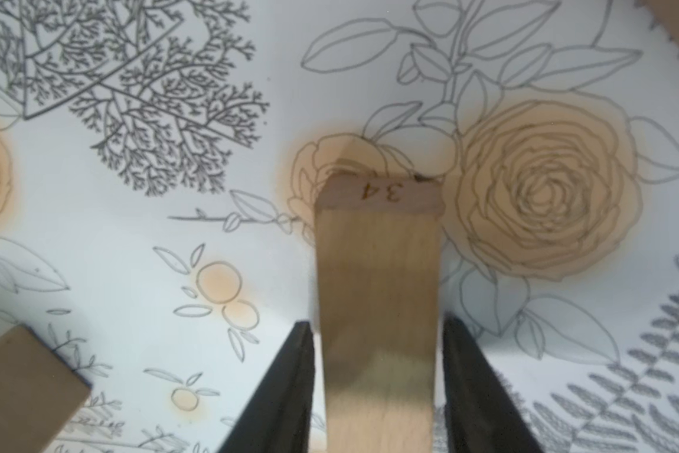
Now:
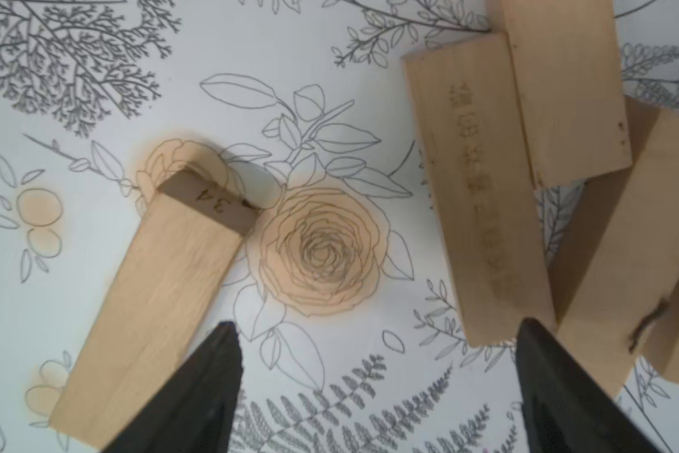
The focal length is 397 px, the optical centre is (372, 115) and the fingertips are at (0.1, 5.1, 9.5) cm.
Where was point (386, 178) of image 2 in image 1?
[591, 50]
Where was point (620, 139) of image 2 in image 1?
out of view
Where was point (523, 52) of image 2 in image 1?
out of view
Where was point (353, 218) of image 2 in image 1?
[566, 129]
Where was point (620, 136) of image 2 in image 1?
out of view
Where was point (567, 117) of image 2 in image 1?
out of view
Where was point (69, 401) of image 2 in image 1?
out of view
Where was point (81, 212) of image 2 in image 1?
[257, 269]
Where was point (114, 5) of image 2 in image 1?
[175, 31]
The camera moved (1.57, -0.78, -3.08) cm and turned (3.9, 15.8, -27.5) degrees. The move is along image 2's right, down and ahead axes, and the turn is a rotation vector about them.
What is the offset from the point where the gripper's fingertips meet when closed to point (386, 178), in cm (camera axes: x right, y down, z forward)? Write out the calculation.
In image 1: (591, 50)
Lens distortion: small
Corrected for the turn = (591, 50) rotated by (-3.9, -15.8, 27.5) degrees = (466, 155)
Shift in x = 466 − 386 = 80 px
Pixels from centre = 466 − 372 = 94 px
Depth = (focal length × move right − pixels from centre × move ahead) ÷ shift = (397 × 1.57 − 94 × (-3.08)) ÷ 80 = (623.29 − (-289.52)) ÷ 80 = 912.81 ÷ 80 = 11.4 cm
Right of the camera = (x − centre x) × depth ÷ focal length = (386 − 372) × 11.4 ÷ 397 = 0.4 cm
Down from the camera = (y − centre y) × depth ÷ focal length = (178 − 115) × 11.4 ÷ 397 = 1.8 cm
From the fingertips = (right, down, depth) − fingertips = (0.4, 1.8, 11.4) − (0.1, 5.1, 9.5) = (0.3, -3.3, 1.9) cm
Would closing now pinch that exact spot? no
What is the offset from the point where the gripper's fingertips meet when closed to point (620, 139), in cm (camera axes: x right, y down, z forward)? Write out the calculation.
In image 1: out of view, so can't triangulate
Estimated depth ≈ 10.2 cm
Right of the camera = (x − centre x) × depth ÷ focal length = (620 − 372) × 10.2 ÷ 397 = 6.4 cm
Down from the camera = (y − centre y) × depth ÷ focal length = (139 − 115) × 10.2 ÷ 397 = 0.6 cm
From the fingertips = (right, down, depth) − fingertips = (6.4, 0.6, 10.2) − (0.1, 5.1, 9.5) = (6.3, -4.5, 0.7) cm
Would closing now pinch that exact spot? no
